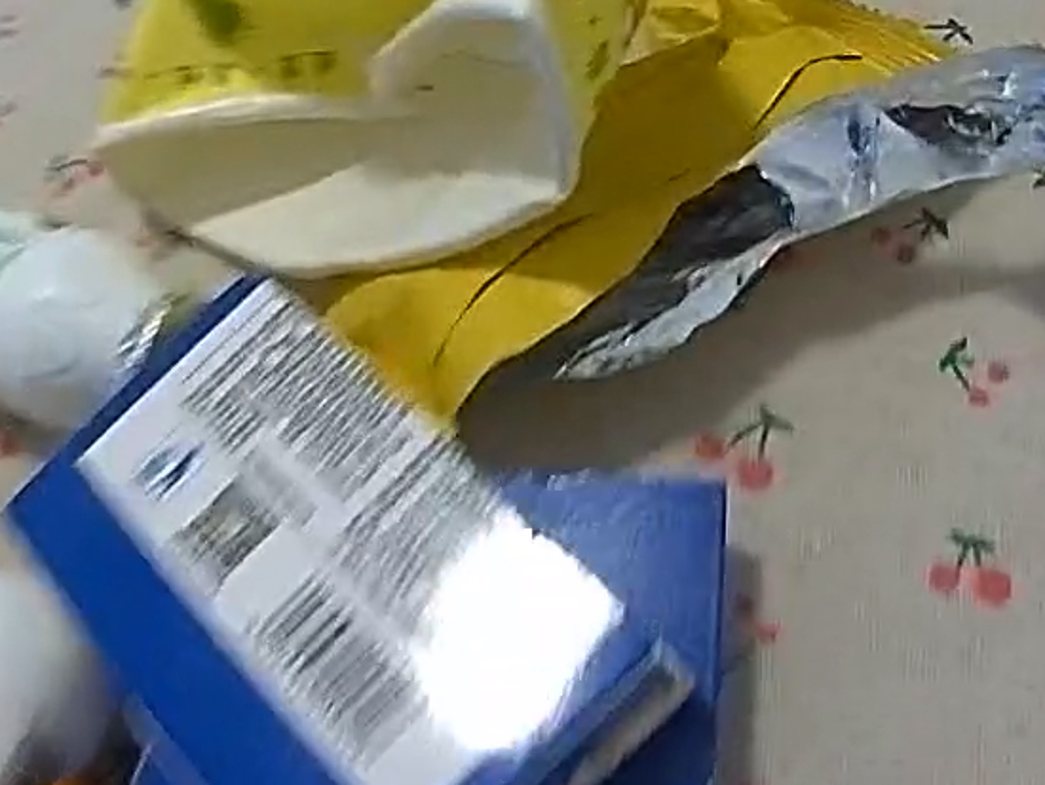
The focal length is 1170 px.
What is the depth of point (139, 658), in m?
0.155
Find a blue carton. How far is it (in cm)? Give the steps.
Position in the image: (310, 597)
Opposite edges: (170, 779), (476, 472)
Span in pixels = √((476 − 170)² + (779 − 472)²) = 433 px
Actual span ≈ 5.8 cm
Distance from the camera = focal length × actual span ÷ span in pixels = 1170 × 5.8 ÷ 433 = 15.7 cm
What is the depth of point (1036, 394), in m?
0.185
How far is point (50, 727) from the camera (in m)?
0.170
